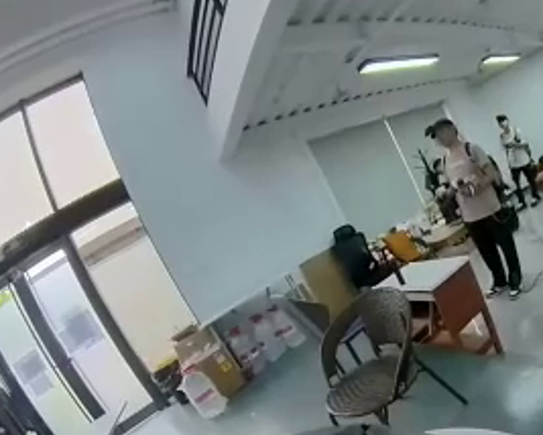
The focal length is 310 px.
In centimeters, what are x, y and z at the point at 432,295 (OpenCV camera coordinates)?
(88.3, 42.6, 151.0)

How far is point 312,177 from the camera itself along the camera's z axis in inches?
175.87

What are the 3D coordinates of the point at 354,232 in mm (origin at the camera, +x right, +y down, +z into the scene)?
(1131, 193, 4153)

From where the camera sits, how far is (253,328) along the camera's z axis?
133.98 inches

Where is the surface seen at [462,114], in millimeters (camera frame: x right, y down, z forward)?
(3432, -2106, 5035)

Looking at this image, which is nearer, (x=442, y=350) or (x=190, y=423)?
(x=442, y=350)

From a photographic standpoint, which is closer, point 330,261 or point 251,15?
point 251,15

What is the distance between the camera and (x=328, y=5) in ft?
7.670

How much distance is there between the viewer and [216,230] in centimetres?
406.7

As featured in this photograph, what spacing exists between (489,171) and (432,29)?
200.4cm

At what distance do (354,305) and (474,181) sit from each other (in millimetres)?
1617

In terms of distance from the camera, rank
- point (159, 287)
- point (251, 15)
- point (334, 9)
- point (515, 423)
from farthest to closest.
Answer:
point (159, 287) → point (334, 9) → point (251, 15) → point (515, 423)

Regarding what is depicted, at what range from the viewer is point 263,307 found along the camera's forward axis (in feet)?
11.701

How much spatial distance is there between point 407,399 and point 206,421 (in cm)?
215.3

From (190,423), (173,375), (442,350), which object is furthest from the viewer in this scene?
(173,375)

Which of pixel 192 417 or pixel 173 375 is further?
pixel 173 375

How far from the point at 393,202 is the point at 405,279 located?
3176mm

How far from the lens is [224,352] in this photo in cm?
310.6

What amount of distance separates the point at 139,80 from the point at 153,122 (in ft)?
2.271

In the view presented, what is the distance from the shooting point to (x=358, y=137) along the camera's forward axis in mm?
4856

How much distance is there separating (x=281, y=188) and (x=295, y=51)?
2067 mm

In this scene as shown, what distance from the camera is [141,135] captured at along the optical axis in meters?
4.133

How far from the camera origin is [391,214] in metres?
4.693
